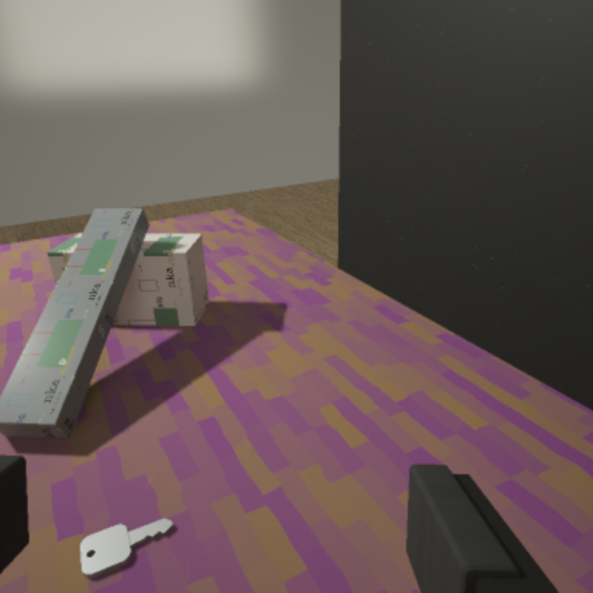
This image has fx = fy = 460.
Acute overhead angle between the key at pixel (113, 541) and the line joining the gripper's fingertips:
27°
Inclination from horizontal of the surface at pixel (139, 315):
90°
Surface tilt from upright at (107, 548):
90°
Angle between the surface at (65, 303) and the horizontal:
26°
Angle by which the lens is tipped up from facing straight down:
65°
